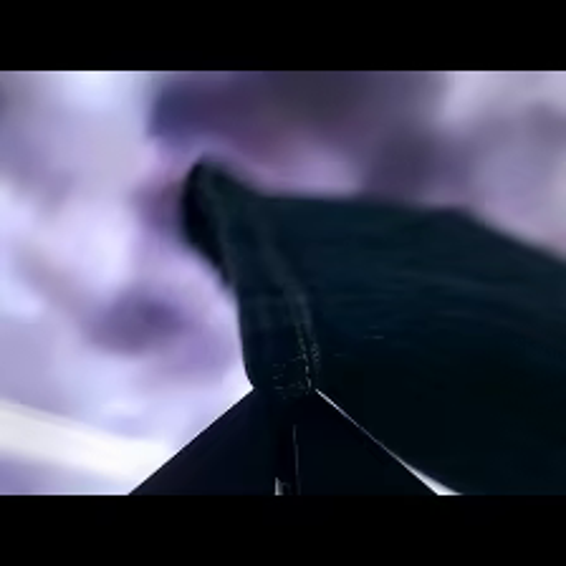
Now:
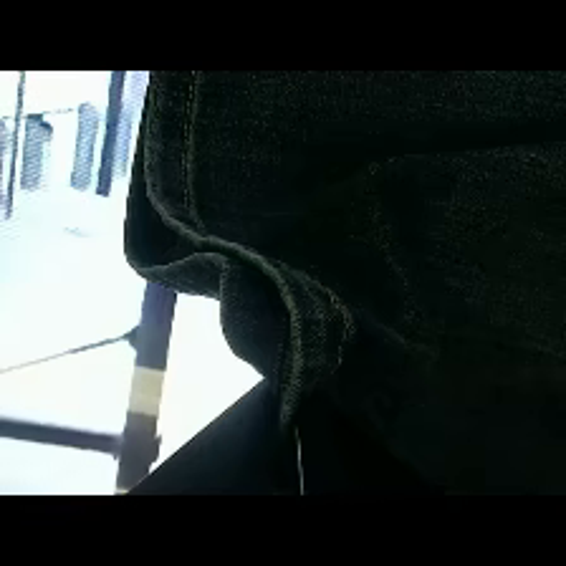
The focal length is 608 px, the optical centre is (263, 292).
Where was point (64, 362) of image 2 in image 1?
out of view
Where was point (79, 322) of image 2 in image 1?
out of view
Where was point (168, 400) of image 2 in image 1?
out of view
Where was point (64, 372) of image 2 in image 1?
out of view
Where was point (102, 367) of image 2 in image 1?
out of view
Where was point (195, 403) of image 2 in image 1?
out of view
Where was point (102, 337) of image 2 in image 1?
out of view
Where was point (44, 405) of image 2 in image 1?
out of view
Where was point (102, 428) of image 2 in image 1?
out of view
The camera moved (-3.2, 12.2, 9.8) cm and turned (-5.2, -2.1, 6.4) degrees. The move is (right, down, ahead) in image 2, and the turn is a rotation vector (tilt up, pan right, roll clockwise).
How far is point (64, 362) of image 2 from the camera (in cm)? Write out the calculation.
In image 1: out of view, so can't triangulate
Estimated depth ≈ 26.9 cm
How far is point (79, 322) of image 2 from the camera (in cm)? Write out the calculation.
In image 1: out of view, so can't triangulate
Estimated depth ≈ 26.5 cm
